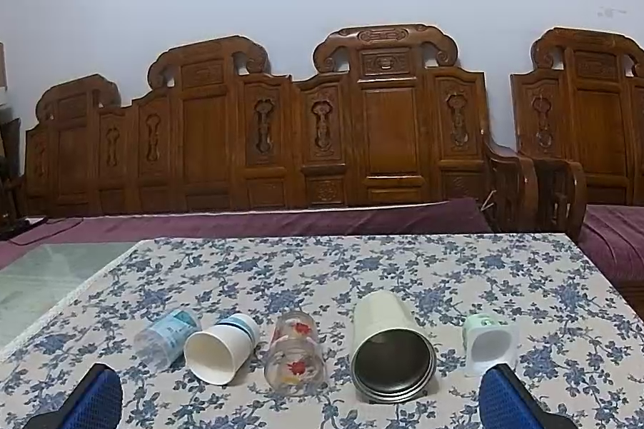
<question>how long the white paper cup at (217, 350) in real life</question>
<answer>9.9 cm.</answer>
